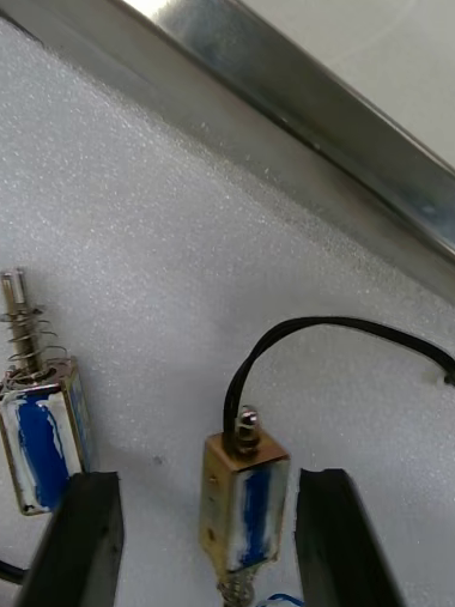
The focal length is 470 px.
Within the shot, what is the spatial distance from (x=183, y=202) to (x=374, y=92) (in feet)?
0.171

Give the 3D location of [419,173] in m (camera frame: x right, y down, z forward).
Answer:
(0.034, -0.023, 0.082)

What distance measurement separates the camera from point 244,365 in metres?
0.120

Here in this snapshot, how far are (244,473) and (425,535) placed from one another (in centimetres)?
7.1

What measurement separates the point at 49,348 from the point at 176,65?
0.069 m

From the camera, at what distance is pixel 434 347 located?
0.412ft

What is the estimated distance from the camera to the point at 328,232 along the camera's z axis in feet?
0.368

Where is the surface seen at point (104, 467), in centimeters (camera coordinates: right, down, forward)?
(-3.1, 4.2, 12.3)

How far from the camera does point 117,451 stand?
12.2 cm

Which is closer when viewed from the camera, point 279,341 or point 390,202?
point 390,202

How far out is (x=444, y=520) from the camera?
142 millimetres

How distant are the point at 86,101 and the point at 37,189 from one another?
2.2 centimetres

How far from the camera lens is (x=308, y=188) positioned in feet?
0.335

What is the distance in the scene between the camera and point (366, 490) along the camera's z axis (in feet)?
0.444

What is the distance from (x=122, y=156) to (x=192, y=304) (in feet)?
0.124

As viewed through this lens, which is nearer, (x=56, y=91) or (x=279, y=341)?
(x=56, y=91)

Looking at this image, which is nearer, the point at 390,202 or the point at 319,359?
the point at 390,202

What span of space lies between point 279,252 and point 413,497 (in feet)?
0.269

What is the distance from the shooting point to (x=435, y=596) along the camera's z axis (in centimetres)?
14.9

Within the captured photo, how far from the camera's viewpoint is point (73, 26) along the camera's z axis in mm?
83

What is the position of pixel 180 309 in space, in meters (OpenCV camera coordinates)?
(-0.011, 0.001, 0.113)
